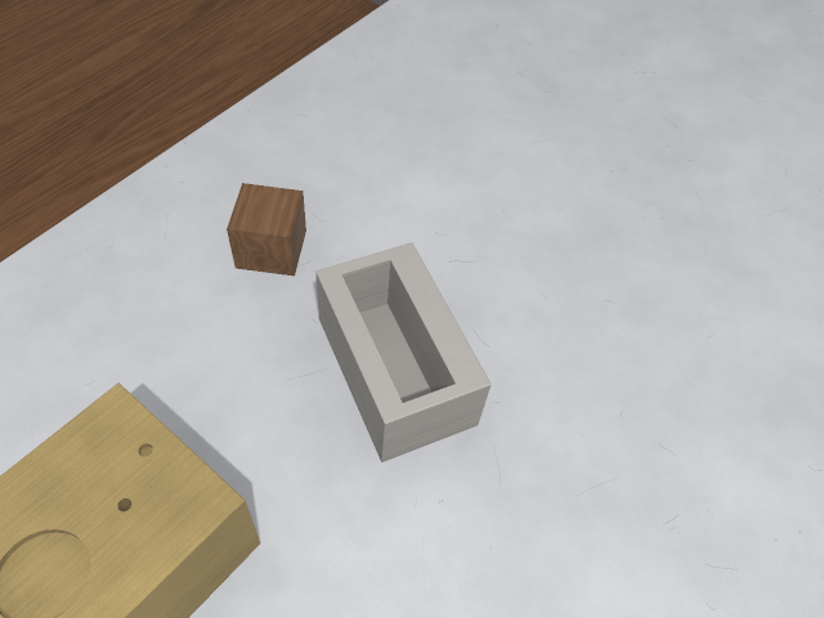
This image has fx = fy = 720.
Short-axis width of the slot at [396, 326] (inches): 1.1
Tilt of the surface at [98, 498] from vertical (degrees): 90
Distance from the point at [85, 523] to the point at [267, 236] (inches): 7.2
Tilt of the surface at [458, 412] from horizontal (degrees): 90
